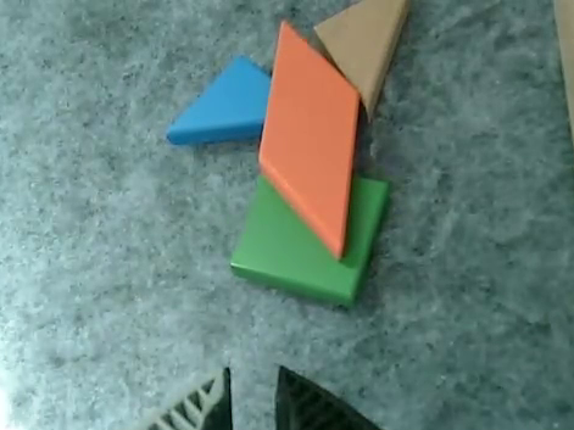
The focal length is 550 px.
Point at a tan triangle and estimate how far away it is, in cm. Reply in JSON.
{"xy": [367, 37], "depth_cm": 15.1}
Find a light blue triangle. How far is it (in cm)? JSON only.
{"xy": [221, 110], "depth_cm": 15.2}
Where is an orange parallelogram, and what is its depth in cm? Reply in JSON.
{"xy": [312, 135], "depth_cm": 14.5}
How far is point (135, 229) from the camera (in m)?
0.149
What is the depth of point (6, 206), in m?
0.159
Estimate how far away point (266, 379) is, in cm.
14.2
